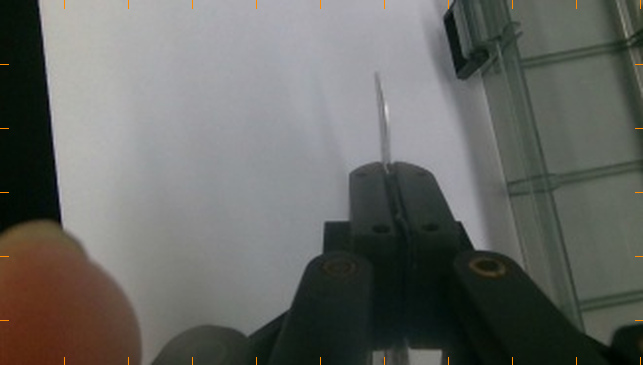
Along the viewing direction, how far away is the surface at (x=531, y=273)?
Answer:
6.0in
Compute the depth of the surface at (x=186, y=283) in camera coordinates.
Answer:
7.0in
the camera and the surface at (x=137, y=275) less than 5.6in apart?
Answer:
no
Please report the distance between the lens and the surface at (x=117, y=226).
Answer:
7.3in
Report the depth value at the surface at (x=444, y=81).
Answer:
6.7in
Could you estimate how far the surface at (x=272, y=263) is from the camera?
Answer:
6.9in
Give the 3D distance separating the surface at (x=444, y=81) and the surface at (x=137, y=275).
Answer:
5.9in
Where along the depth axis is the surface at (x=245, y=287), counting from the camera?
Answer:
6.9in
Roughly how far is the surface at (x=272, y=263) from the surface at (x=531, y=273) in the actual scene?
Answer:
3.9in
